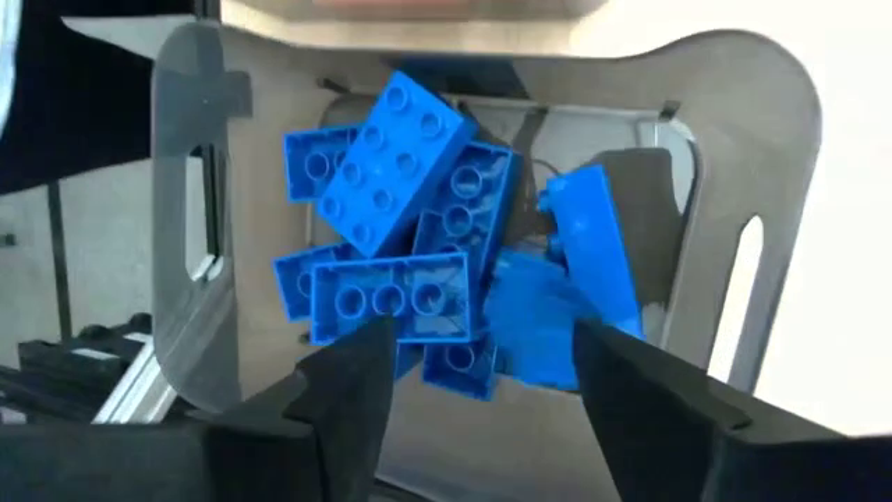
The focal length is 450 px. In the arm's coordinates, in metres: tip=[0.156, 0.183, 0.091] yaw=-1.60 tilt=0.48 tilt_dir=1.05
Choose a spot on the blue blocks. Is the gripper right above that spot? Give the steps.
Blue blocks: at (417, 244)
Spot straight below the gripper: (549, 282)
Offset right in the image ≈ -0.055 m
Offset up in the image ≈ 0.011 m
Image right, in the arm's axes = (cos(yaw), sin(yaw)) = (cos(-1.60), sin(-1.60)) = (-0.029, -1.000)
Image up, in the arm's axes = (-sin(yaw), cos(yaw)) = (1.000, -0.029)
Move = offset right * image right + offset up * image up = -0.055 * (-0.029, -1.000) + 0.011 * (1.000, -0.029) = (0.013, 0.055) m
Target = tip + move = (0.156, 0.183) + (0.013, 0.055) = (0.169, 0.238) m
Length of the move = sqrt(0.013^2 + 0.055^2) = 0.057 m
Lined up (within 0.02 m)? 0.057 >= 0.02, so no
